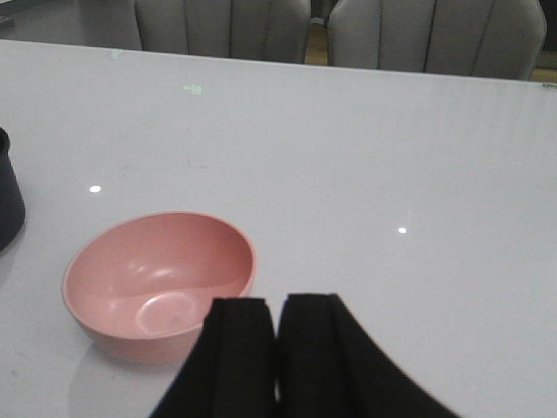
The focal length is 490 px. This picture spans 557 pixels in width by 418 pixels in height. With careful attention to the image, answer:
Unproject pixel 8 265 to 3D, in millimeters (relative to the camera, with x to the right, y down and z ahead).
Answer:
(-241, 51, 440)

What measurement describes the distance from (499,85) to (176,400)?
0.845 metres

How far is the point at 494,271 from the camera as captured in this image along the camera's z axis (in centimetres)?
44.2

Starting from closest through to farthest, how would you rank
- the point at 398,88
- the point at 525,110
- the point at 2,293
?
the point at 2,293
the point at 525,110
the point at 398,88

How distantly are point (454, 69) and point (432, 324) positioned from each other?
38.80 inches

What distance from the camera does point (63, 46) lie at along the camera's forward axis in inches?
38.86

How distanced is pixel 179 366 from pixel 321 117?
0.450m

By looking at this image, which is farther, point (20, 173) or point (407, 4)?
point (407, 4)

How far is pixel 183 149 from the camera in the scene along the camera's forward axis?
0.626m

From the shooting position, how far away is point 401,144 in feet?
2.106

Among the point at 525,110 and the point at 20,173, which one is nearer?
the point at 20,173

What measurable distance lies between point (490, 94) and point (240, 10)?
79.9cm

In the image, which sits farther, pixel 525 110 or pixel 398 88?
pixel 398 88

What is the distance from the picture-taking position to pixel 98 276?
37.1 centimetres

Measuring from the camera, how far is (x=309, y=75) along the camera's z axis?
0.846 metres

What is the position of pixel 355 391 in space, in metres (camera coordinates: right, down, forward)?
(0.013, 0.030, 0.084)

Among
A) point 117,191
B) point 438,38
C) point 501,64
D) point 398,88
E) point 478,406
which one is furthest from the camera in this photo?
point 438,38

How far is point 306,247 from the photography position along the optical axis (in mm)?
465

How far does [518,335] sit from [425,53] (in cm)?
101.1

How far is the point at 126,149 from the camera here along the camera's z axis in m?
0.625

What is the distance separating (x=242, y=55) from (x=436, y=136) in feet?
2.809

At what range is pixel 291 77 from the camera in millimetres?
837

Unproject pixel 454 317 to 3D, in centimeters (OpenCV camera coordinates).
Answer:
(13.8, 8.5, 39.8)
